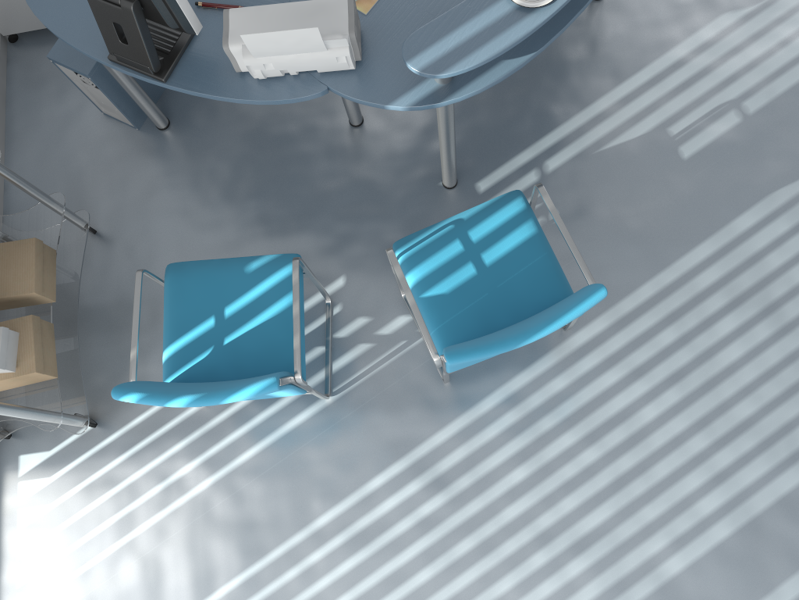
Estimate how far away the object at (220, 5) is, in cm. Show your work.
Opposite edges: (194, 2), (239, 7)
Physical span ≈ 14.1 cm
Span in pixels = √((239 − 194)² + (7 − 2)²) = 45 px
Focal length ≈ 690 px
Distance = focal length × physical span / span in pixels = 690 × 14.1 / 45 = 216.2 cm
